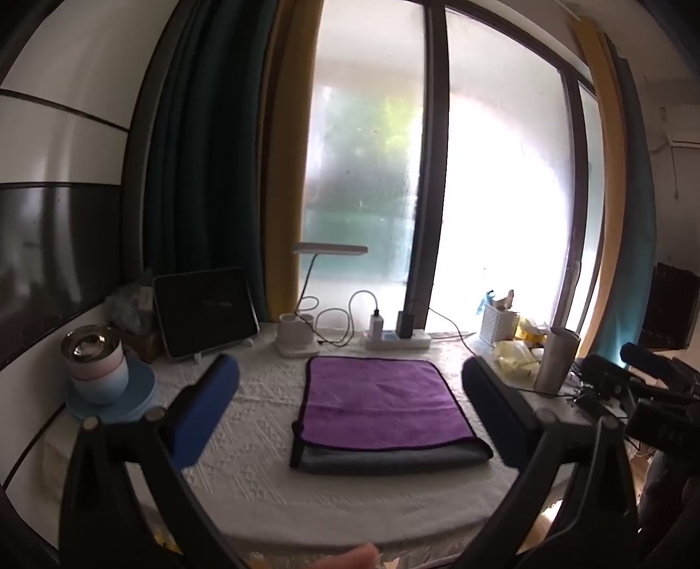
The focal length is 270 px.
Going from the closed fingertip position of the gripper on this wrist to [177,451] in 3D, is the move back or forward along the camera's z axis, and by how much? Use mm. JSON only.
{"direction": "back", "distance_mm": 75}

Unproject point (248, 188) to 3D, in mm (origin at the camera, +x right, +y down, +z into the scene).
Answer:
(-235, -226, 577)

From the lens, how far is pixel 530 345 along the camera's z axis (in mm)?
671

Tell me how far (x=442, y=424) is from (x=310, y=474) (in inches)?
9.52

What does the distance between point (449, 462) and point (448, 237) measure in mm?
715

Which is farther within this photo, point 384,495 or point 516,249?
point 516,249

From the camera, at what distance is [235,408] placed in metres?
0.39

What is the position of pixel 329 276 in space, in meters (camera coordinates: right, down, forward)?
(-0.060, -0.024, 0.870)

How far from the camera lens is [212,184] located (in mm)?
596

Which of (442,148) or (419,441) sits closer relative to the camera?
(419,441)

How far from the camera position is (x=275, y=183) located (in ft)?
1.97

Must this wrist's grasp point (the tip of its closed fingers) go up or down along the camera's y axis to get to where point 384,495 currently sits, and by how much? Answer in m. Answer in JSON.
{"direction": "down", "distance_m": 0.237}

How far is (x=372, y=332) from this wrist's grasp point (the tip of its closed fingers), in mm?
560

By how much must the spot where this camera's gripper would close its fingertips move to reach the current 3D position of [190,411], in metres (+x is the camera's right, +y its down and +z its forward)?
(-0.050, 0.006, -0.063)

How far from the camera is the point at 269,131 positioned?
1.836ft

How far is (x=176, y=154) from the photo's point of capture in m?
0.53

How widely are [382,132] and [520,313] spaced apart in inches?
28.19

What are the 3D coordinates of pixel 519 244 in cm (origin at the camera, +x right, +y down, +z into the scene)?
(68.5, -15.6, 90.0)

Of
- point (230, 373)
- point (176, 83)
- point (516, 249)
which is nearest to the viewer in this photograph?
point (230, 373)

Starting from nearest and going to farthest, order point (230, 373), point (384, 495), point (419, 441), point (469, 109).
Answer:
point (230, 373)
point (384, 495)
point (419, 441)
point (469, 109)

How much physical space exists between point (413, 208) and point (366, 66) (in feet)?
1.75

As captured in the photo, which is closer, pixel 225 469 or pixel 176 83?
pixel 225 469

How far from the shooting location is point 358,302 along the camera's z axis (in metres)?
0.91

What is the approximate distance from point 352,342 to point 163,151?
72.2cm

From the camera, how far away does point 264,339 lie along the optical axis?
661mm

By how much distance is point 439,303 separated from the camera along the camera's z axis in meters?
0.92

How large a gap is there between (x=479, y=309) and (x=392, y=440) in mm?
582
